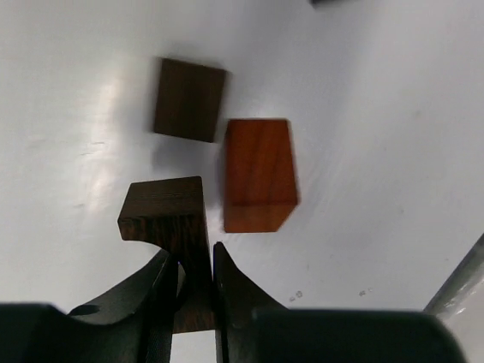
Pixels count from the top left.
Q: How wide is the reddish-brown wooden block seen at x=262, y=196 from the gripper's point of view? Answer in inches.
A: 1.2
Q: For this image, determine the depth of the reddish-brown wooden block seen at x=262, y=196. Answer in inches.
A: 5.6
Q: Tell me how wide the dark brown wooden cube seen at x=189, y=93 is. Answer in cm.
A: 2.6
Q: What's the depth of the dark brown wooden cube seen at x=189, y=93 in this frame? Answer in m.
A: 0.133
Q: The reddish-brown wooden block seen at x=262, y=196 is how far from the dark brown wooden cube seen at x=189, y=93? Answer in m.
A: 0.052
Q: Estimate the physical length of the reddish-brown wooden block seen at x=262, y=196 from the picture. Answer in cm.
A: 5.1
